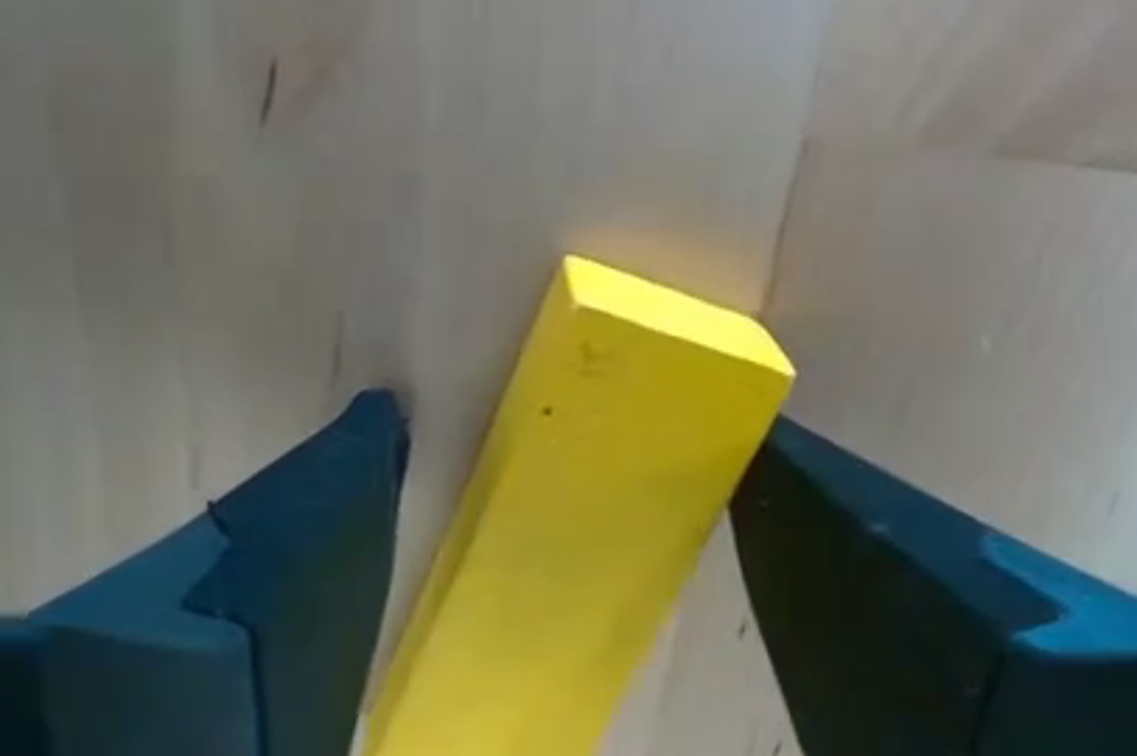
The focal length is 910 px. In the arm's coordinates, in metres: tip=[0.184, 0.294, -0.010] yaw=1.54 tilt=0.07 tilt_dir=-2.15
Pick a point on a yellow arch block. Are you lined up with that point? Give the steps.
Yellow arch block: at (653, 376)
Going straight down, the gripper lands at: (568, 444)
Gap right in the picture: about 0.008 m
Gap up in the picture: about 0.016 m
Picture right, in the arm's axes = (cos(yaw), sin(yaw)) = (cos(1.54), sin(1.54)) = (0.031, 1.000)
Picture up, in the arm's axes = (-sin(yaw), cos(yaw)) = (-1.000, 0.031)
Move = gap right * picture right + gap up * picture up = 0.008 * (0.031, 1.000) + 0.016 * (-1.000, 0.031) = (-0.016, 0.008) m
New position = tip + move = (0.184, 0.294) + (-0.016, 0.008) = (0.168, 0.302) m
Length of the move = sqrt((-0.016)^2 + 0.008^2) = 0.018 m
Lined up (within 0.02 m)? 0.018 < 0.02, so yes
